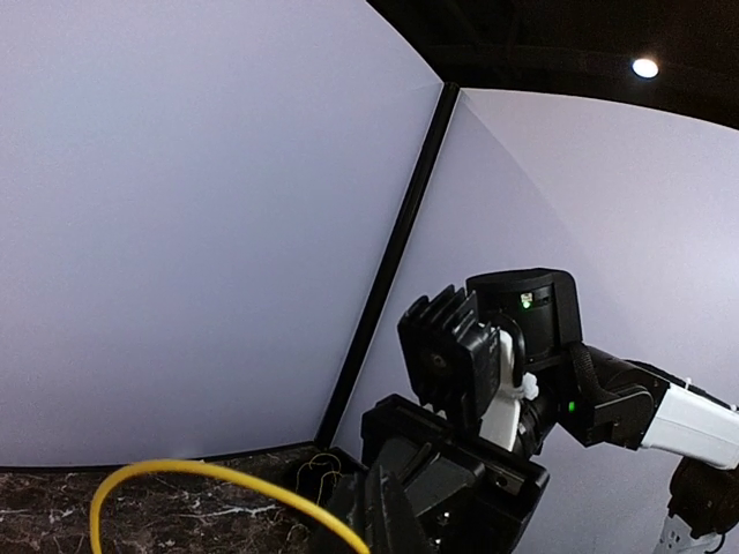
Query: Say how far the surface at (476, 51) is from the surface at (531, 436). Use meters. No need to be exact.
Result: It comes to 3.03 metres.
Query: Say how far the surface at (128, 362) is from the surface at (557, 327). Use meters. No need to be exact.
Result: It comes to 0.59 metres.
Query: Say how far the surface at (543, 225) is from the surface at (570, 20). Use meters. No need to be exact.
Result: It comes to 2.28 metres.
